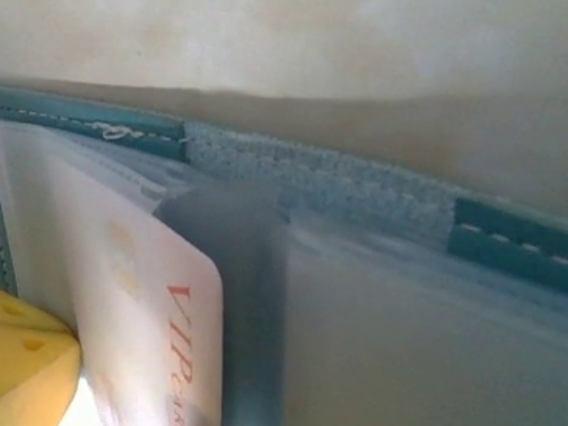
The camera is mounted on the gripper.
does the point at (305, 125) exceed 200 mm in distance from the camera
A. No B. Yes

A.

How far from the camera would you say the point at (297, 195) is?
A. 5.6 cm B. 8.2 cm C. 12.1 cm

B.

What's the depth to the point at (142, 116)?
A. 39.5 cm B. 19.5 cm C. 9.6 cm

C.

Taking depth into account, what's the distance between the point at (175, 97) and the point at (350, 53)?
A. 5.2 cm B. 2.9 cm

B.

